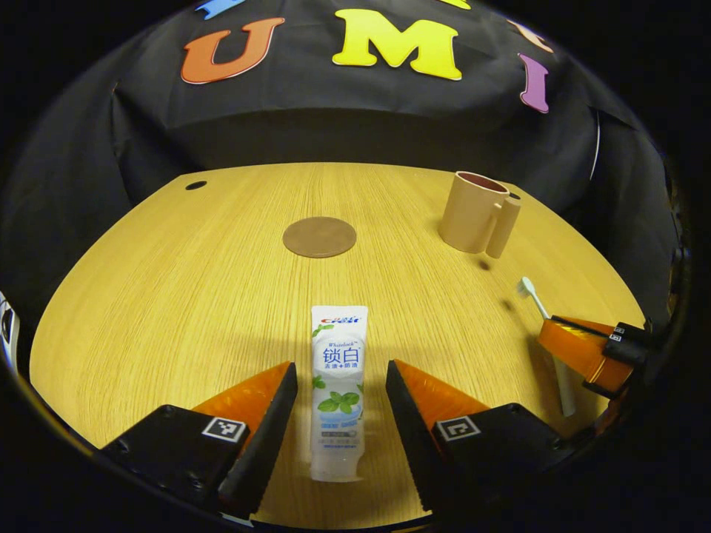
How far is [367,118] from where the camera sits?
0.485 metres

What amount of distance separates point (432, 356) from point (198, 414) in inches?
6.86

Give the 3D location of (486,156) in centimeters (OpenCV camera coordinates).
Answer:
(39.7, -37.6, 56.3)

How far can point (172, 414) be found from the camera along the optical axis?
0.180 feet

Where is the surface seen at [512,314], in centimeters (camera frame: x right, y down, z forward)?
(17.7, 5.9, 21.8)

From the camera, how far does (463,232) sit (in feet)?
0.927

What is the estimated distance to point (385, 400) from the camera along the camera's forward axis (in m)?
0.146

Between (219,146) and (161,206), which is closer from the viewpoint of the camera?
(161,206)

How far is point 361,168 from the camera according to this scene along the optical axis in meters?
0.556

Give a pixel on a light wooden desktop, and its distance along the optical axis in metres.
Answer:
[184, 296], 0.203 metres

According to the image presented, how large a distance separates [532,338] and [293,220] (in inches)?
14.13

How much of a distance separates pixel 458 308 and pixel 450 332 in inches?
1.44

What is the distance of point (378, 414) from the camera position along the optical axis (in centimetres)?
13.7

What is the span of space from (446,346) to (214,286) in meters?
0.240

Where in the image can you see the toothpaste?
(336, 393)

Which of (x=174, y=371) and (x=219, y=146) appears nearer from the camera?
(x=174, y=371)

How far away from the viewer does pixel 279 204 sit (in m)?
0.376

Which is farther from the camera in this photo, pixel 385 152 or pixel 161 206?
pixel 385 152

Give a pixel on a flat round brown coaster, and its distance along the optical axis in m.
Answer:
(318, 236), 0.305 m

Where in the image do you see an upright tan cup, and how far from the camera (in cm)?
(471, 221), 26.4 cm

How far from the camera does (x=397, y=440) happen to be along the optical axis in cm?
12.0
